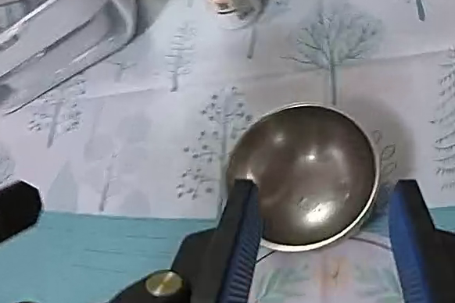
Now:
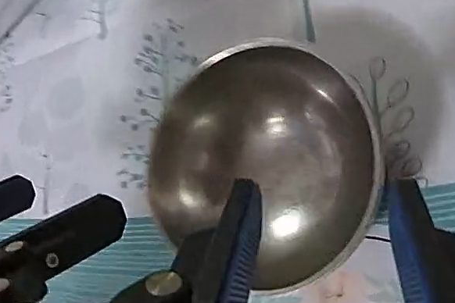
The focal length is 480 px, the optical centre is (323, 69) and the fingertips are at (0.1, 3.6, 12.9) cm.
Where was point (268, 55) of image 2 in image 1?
[308, 112]
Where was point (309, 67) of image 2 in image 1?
[336, 121]
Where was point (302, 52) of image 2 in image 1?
[332, 111]
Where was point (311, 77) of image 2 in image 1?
[337, 127]
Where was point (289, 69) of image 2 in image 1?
[322, 121]
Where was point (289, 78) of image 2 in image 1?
[321, 127]
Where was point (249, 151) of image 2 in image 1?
[293, 172]
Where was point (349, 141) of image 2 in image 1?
[358, 170]
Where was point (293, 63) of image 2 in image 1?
[325, 118]
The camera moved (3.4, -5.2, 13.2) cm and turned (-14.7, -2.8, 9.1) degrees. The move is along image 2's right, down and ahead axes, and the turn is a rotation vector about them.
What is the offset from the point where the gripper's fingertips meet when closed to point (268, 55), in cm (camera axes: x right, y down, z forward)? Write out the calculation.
Same point in image 1: (308, 112)
Lens distortion: small
Corrected for the turn = (308, 112) rotated by (14.7, 2.8, -9.1) degrees = (329, -12)
Disparity in y = -12 - 55 = -67 px
Pixels from centre = -12 - 69 = -81 px
Depth = (focal length · move down - pixels from centre · move ahead) / disparity = (480 · (-5.2) - (-81) · 13.2) / (-67) = (-2496 - (-1069.2)) / (-67) = -1426.8 / (-67) = 21.3 cm
Right of the camera = (x - centre x) · depth / focal length = (268 - 323) · 21.3 / 480 = -2.4 cm
Down from the camera = (y - centre y) · depth / focal length = (55 - 69) · 21.3 / 480 = -0.6 cm
From the fingertips = (right, down, depth) - fingertips = (-2.4, -0.6, 21.3) - (0.1, 3.6, 12.9) = (-2.5, -4.2, 8.4) cm
Would the fingertips close on that exact spot? no
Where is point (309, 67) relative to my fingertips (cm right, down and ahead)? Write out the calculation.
Same point in image 1: (336, 121)
Lens distortion: small
Corrected for the turn = (336, 121) rotated by (14.7, 2.8, -9.1) degrees = (358, -7)
Disparity in y = -7 - 67 = -74 px
Pixels from centre = -7 - 69 = -76 px
Depth = (focal length · move down - pixels from centre · move ahead) / disparity = (480 · (-5.2) - (-76) · 13.2) / (-74) = (-2496 - (-1003.2)) / (-74) = -1492.8 / (-74) = 20.2 cm
Right of the camera = (x - centre x) · depth / focal length = (309 - 323) · 20.2 / 480 = -0.6 cm
Down from the camera = (y - centre y) · depth / focal length = (67 - 69) · 20.2 / 480 = -0.1 cm
From the fingertips = (right, down, depth) - fingertips = (-0.6, -0.1, 20.2) - (0.1, 3.6, 12.9) = (-0.7, -3.7, 7.3) cm
Would the fingertips close on that exact spot? no
